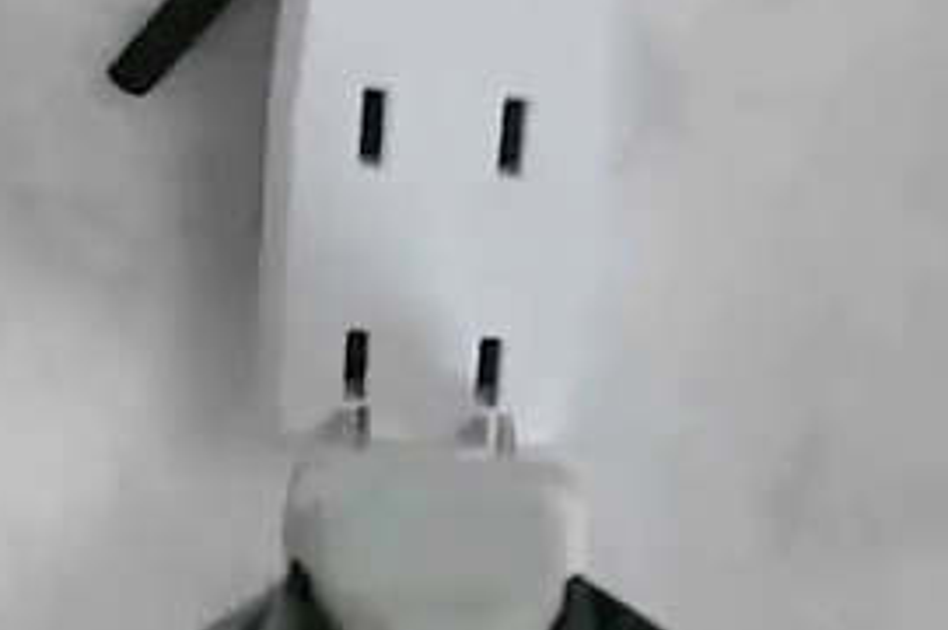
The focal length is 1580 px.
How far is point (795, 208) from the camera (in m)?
0.16
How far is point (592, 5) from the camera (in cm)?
13.6
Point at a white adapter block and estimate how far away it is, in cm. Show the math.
Pixel: (435, 218)
Opposite edges: (270, 112), (609, 132)
Span in pixels = sqrt((609 - 270)**2 + (132 - 112)**2) = 340 px
True span ~ 3.0 cm
Distance = focal length * true span / span in pixels = 1580 * 3.0 / 340 = 13.9 cm
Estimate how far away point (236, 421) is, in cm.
16.7
